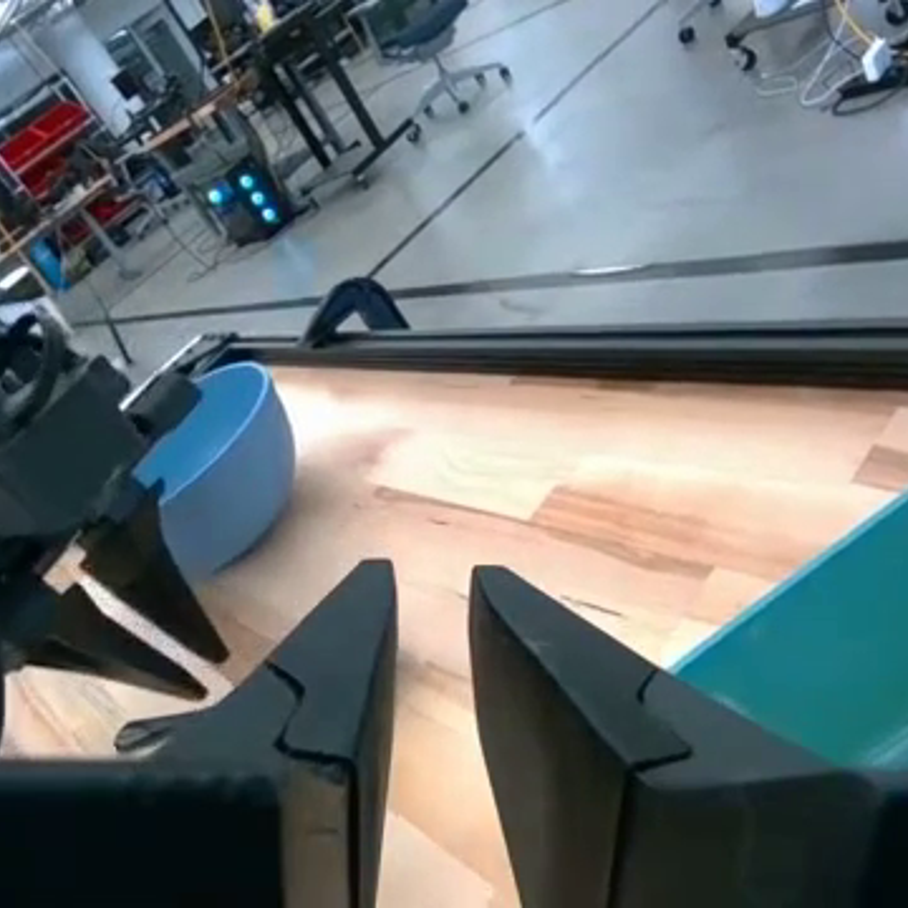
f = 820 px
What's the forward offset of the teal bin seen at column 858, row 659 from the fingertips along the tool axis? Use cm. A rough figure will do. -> 7 centimetres
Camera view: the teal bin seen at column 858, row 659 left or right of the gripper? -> right
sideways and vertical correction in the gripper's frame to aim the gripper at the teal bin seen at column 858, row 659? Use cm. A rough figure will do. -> 11 centimetres to the right, 6 centimetres down
